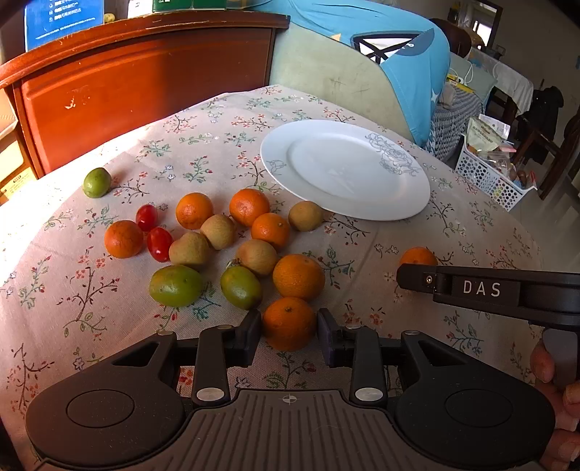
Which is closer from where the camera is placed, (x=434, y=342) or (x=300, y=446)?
(x=300, y=446)

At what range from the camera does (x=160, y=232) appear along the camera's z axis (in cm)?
18.6

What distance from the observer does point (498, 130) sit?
1006 millimetres

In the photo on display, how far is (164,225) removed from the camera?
0.215 metres

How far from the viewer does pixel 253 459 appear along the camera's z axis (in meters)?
0.040

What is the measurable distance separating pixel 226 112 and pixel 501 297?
0.411m

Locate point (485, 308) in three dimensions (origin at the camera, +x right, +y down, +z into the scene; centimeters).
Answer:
(8.4, 2.5, 9.2)

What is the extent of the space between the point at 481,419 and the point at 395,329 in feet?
0.468

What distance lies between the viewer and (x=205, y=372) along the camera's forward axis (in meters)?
0.071

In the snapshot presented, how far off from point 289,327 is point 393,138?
359 mm

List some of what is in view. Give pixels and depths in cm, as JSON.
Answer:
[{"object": "wooden cabinet", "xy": [145, 83], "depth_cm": 29.1}, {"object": "single green fruit", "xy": [96, 181], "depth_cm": 20.9}, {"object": "white basket", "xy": [485, 174], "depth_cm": 96.1}, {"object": "white plate", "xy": [344, 170], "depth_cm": 29.8}]

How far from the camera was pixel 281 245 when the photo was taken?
20.4 centimetres

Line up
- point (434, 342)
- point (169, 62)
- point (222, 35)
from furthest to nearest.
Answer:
point (222, 35), point (169, 62), point (434, 342)

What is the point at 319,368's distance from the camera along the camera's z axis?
0.154 meters

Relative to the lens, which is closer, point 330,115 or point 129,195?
point 129,195

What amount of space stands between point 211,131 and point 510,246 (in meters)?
0.433

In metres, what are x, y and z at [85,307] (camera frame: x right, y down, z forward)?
(-0.148, 0.041, 0.151)

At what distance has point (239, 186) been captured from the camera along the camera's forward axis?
0.261 meters
